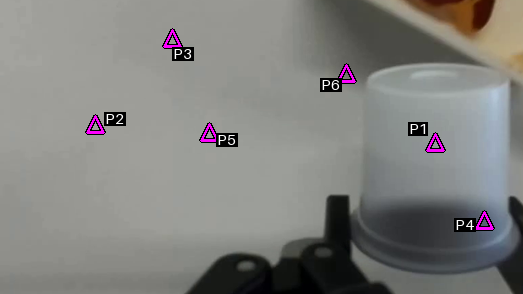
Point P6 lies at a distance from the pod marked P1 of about 108mm.
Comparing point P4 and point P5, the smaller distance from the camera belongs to point P4.
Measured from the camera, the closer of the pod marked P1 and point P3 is the pod marked P1.
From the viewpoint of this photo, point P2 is 238mm away.
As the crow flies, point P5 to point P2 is 50mm.
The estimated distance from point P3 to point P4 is 151mm.
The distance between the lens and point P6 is 234mm.
